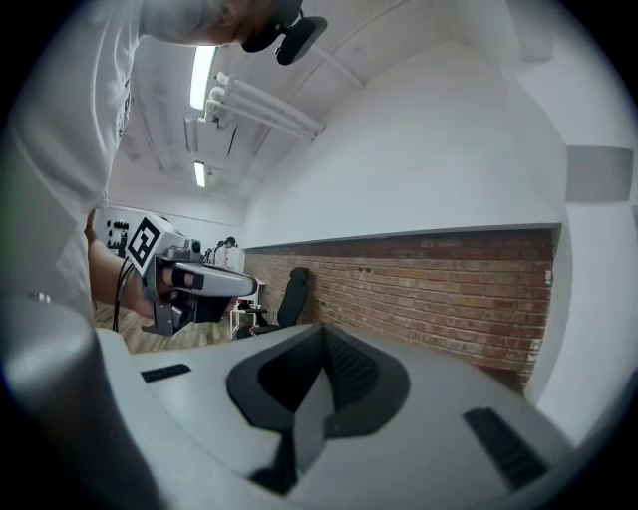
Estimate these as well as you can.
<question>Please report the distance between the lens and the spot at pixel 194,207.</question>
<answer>307.6 centimetres</answer>
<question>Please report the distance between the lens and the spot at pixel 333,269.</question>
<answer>127.5 centimetres</answer>
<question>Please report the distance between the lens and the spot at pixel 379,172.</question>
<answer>87.5 centimetres</answer>
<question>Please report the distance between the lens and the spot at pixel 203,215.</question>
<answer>322.2 centimetres</answer>
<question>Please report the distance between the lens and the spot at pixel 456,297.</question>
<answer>58.3 centimetres</answer>
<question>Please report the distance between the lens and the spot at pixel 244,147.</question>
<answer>204.2 centimetres</answer>
